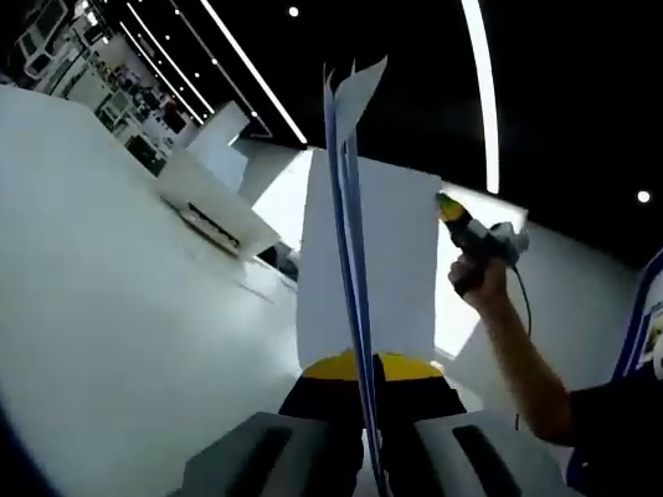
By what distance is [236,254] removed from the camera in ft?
2.463

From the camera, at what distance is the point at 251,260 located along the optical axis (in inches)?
37.15

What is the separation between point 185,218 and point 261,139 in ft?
20.487

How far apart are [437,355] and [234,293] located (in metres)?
2.329

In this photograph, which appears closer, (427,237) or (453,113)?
(427,237)

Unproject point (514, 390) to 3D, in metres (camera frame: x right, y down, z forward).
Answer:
(0.296, 0.251, 0.315)

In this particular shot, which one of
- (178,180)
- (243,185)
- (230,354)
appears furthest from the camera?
(243,185)

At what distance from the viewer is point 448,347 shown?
2.193 meters

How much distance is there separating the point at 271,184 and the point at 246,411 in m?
4.963

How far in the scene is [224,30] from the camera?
8.431 ft

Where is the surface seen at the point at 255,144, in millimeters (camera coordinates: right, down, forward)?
(-1999, -2565, 6092)

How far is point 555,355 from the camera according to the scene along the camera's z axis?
1.629 meters

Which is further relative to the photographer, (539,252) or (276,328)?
(539,252)

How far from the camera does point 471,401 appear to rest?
0.923 metres

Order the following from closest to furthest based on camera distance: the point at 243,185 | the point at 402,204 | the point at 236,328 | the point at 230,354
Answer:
1. the point at 230,354
2. the point at 236,328
3. the point at 402,204
4. the point at 243,185

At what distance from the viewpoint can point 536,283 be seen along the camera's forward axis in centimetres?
203.2

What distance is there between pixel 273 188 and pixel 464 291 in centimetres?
468.8

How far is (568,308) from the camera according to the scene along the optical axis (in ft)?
5.730

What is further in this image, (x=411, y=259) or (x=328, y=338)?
(x=411, y=259)

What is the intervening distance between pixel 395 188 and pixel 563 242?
9.609 ft

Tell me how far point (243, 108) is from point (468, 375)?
6.380m

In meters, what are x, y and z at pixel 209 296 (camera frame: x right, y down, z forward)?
(-0.166, 0.065, 0.323)

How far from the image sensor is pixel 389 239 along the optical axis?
0.372 m
